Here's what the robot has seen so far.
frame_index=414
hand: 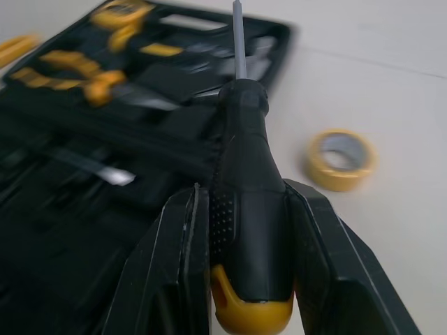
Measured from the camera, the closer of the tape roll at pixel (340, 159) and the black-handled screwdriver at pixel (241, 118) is the black-handled screwdriver.
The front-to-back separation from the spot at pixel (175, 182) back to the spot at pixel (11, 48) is 5 inches.
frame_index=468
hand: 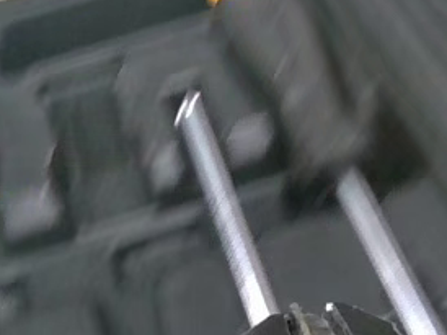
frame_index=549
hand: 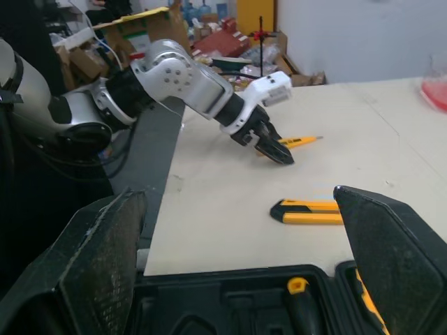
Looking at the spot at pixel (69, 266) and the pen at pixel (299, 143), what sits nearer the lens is the spot at pixel (69, 266).
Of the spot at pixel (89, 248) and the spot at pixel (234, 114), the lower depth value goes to the spot at pixel (89, 248).
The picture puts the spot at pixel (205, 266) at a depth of 11 inches.
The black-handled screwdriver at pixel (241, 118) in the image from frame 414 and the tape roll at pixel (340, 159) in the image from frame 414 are 5 inches apart.
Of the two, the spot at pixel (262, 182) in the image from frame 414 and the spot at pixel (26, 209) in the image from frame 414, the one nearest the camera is the spot at pixel (262, 182) in the image from frame 414.
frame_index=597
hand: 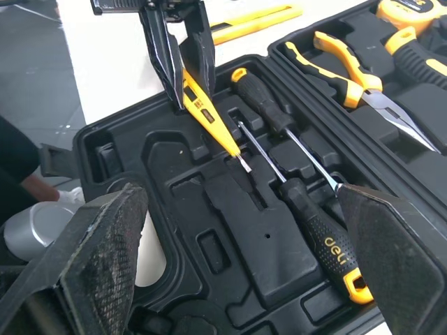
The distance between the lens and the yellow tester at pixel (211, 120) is 9 inches.
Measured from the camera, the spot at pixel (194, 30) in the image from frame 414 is 11 inches away.
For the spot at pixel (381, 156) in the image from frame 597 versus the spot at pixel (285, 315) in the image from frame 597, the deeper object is the spot at pixel (381, 156) in the image from frame 597.
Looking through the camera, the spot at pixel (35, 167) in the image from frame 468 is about 6 inches away.
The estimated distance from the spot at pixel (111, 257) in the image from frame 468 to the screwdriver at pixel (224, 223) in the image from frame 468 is 1 inch.
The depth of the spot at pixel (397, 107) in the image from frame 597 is 8 inches.
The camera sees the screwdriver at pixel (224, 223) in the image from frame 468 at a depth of 6 inches.
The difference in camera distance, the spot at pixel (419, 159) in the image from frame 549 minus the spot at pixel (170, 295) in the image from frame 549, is 6 inches.
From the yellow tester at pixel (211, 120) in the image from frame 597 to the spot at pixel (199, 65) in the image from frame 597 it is 2 inches.
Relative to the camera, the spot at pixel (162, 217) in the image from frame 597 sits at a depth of 7 inches.
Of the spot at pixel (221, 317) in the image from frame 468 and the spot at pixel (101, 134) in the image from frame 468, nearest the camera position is the spot at pixel (221, 317) in the image from frame 468.
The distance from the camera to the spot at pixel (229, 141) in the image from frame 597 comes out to 9 inches.
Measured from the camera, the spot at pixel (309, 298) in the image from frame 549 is 9 inches away.
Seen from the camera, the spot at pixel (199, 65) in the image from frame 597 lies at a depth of 9 inches.
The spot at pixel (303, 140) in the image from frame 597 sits 8 inches from the camera.
